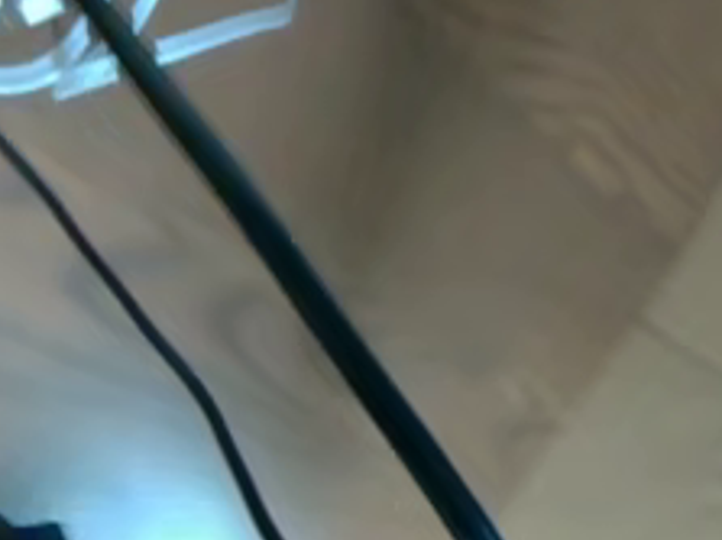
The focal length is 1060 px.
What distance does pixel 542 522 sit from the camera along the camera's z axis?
95.4 cm

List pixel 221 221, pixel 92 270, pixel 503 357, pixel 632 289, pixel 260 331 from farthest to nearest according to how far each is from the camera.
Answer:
pixel 632 289 → pixel 503 357 → pixel 260 331 → pixel 221 221 → pixel 92 270

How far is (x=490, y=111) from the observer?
664mm

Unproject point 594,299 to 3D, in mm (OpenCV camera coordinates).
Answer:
(201, 25, 888)

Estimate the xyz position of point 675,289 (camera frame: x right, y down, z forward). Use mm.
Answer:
(291, 18, 947)

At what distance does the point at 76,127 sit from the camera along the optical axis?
477 mm

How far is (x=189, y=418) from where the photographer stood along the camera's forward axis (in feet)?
2.047

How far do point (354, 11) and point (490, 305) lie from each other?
0.987 ft

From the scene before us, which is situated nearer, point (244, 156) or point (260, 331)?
point (244, 156)

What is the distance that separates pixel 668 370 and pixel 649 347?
29 mm

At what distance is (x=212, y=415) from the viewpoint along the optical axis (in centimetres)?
63.3

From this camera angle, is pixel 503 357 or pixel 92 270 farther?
pixel 503 357

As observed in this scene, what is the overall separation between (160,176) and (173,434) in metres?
0.172

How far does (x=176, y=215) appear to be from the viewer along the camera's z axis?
54.0 cm

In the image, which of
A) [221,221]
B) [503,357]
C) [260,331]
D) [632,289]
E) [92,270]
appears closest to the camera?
[92,270]

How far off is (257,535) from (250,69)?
1.121 ft

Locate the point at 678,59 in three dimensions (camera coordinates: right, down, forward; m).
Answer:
(0.247, -0.164, 0.787)

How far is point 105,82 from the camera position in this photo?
0.474 meters

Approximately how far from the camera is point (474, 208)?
70.5 cm

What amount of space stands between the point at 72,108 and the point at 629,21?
41.1cm

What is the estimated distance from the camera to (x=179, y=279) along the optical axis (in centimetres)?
56.3

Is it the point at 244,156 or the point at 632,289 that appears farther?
the point at 632,289

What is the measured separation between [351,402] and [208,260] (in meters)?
0.194
